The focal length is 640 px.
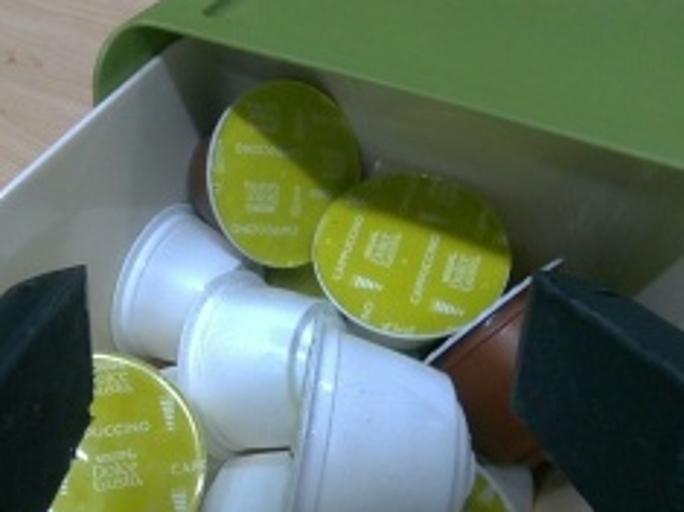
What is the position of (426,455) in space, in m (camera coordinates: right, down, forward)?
(0.014, 0.034, 0.111)

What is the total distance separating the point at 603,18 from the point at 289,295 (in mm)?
113

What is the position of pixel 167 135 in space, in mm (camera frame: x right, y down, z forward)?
(-49, -34, 174)

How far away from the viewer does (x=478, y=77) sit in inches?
5.89

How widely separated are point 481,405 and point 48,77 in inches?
13.56

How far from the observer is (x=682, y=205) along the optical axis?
0.487ft

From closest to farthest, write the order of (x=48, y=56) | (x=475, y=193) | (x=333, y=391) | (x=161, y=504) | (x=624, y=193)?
(x=333, y=391), (x=161, y=504), (x=624, y=193), (x=475, y=193), (x=48, y=56)

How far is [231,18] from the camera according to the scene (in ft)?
0.529

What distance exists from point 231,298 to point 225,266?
0.87 inches

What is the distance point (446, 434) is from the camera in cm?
11.3

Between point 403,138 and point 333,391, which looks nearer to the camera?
point 333,391

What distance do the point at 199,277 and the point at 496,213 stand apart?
0.086 metres

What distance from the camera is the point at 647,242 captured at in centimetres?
16.2

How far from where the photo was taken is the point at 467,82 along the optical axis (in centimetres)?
14.7

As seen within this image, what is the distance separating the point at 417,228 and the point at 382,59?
0.052 m

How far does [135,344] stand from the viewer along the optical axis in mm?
179

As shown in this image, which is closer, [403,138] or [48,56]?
[403,138]

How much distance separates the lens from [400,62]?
15.1 centimetres

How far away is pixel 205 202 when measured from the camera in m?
0.192

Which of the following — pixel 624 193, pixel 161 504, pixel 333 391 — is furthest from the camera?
pixel 624 193

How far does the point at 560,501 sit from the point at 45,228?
139 millimetres

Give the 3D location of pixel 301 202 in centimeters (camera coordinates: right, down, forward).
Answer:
(-1.2, -1.6, 18.6)

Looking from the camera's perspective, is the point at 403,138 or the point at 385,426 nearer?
the point at 385,426
